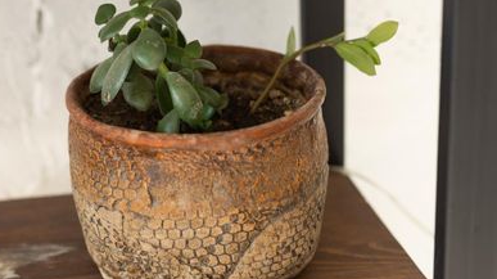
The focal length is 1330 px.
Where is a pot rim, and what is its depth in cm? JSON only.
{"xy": [199, 138], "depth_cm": 86.5}
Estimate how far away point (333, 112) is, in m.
1.12
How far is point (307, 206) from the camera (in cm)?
91.5
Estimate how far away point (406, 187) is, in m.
1.28
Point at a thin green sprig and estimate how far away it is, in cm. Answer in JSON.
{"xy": [342, 48], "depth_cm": 90.4}
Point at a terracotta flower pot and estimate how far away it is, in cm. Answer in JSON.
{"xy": [203, 196], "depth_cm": 87.5}
